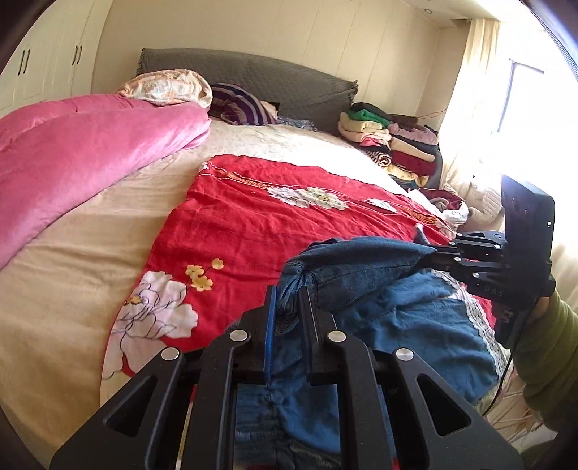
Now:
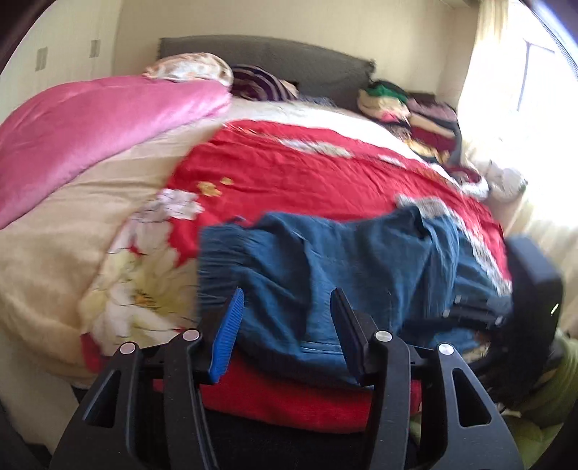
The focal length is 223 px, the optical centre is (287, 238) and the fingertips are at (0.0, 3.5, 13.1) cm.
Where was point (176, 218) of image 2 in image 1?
[170, 337]
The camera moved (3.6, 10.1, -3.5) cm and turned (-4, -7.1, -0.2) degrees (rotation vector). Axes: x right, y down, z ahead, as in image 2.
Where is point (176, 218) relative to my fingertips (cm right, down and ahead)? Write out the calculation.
In image 1: (170, 337)
Lens distortion: too large to triangulate
Estimated depth ≈ 22.4 cm
Right of the camera ≈ -12.3 cm
Down from the camera ≈ -2.2 cm
From the fingertips = (right, down, depth) − fingertips = (-12.3, -2.2, 22.4) − (0.0, 3.5, 13.1) = (-12.3, -5.7, 9.3) cm
Between the fingers? no
